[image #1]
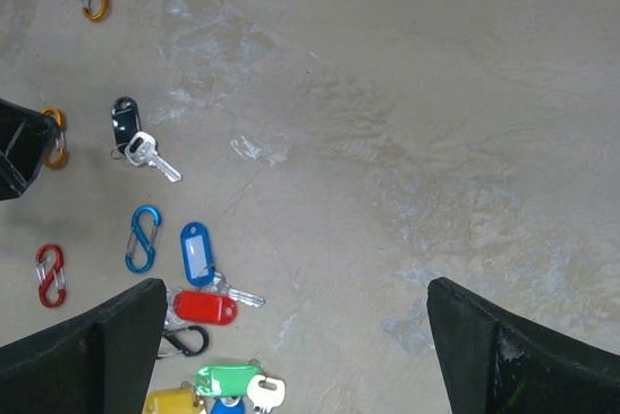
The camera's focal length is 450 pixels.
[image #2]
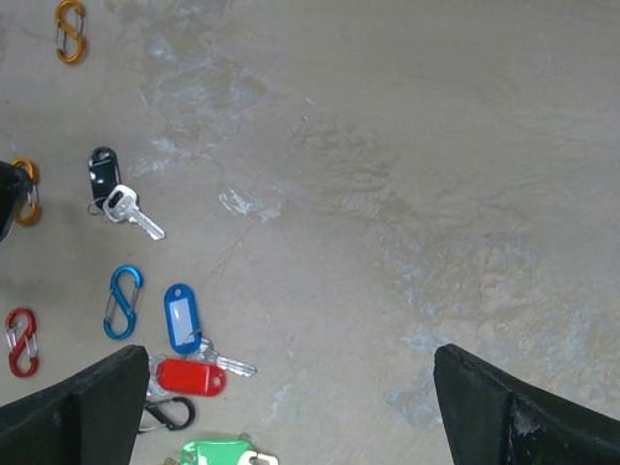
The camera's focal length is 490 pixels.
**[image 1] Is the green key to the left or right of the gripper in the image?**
Left

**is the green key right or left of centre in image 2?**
Left

